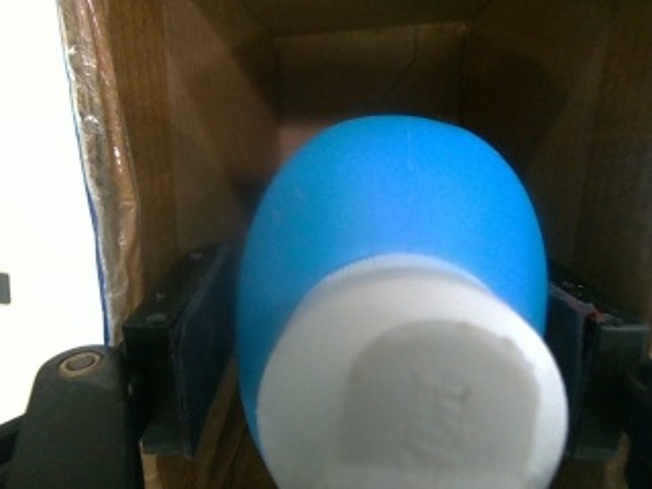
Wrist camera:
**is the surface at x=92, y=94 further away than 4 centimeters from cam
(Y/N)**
Y.

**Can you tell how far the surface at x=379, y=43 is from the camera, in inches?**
~8.5 inches.

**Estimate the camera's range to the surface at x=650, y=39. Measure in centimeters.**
~7.7 centimeters.

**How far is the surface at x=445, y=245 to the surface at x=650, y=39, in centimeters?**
~5.2 centimeters.

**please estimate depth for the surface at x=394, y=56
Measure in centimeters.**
~21.6 centimeters.

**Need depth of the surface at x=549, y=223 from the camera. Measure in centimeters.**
~9.7 centimeters.

